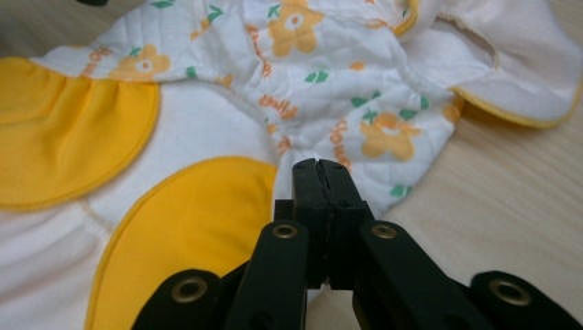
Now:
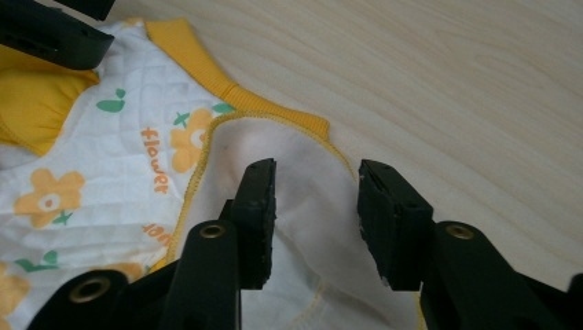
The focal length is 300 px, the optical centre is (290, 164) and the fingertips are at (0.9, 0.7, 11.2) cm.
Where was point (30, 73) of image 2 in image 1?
out of view
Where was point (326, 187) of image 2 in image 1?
[476, 30]
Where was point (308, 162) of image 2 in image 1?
[460, 8]
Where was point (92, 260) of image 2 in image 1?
[267, 88]
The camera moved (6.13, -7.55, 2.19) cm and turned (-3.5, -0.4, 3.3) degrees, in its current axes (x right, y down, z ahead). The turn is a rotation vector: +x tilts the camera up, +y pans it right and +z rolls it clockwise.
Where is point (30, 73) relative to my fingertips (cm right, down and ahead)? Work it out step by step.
Match in image 1: out of view, so can't triangulate
Estimated depth ≈ 14.5 cm
Right of the camera ≈ -12.7 cm
Down from the camera ≈ -4.5 cm
Offset = (right, down, depth) - fingertips = (-12.7, -4.5, 14.5) - (0.9, 0.7, 11.2) = (-13.6, -5.2, 3.3) cm
Is that point where the fingertips would close? no
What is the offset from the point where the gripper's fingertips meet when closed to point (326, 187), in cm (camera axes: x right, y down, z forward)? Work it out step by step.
Match in image 1: (476, 30)
Lens distortion: small
Corrected for the turn = (476, 30) rotated by (3.5, 0.4, -3.3) degrees = (476, -4)
Parallax in y = -4 - 187 = -191 px
Pixels from centre = -4 - 164 = -168 px
Depth = (focal length · move down - pixels from centre · move ahead) / parallax = (300 · (-7.55) - (-168) · 2.19) / (-191) = (-2265 - (-367.92)) / (-191) = -1897.08 / (-191) = 9.9 cm
Right of the camera = (x - centre x) · depth / focal length = (326 - 290) · 9.9 / 300 = 1.2 cm
Down from the camera = (y - centre y) · depth / focal length = (187 - 164) · 9.9 / 300 = 0.8 cm
Offset = (right, down, depth) - fingertips = (1.2, 0.8, 9.9) - (0.9, 0.7, 11.2) = (0.3, 0.1, -1.3) cm
Is that point where the fingertips would close? yes
